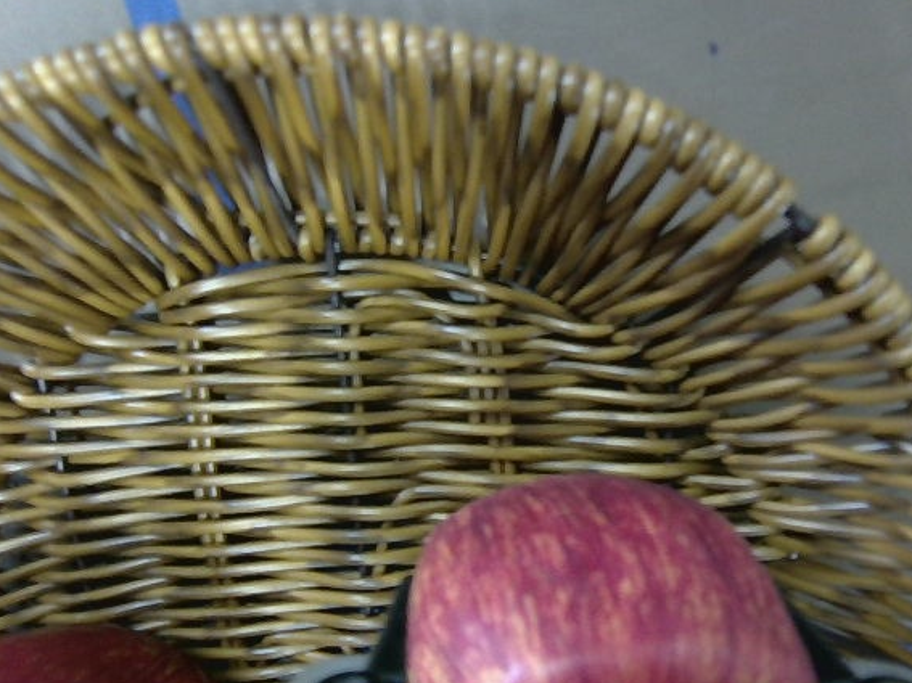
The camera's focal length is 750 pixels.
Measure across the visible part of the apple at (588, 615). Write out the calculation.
Physical span ≈ 5.7 cm
Endpoints: (407, 615), (788, 615)
Apparent span = 788 - 407 = 381 px
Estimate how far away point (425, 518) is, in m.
0.16
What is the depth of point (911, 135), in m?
0.14
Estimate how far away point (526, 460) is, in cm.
15.5
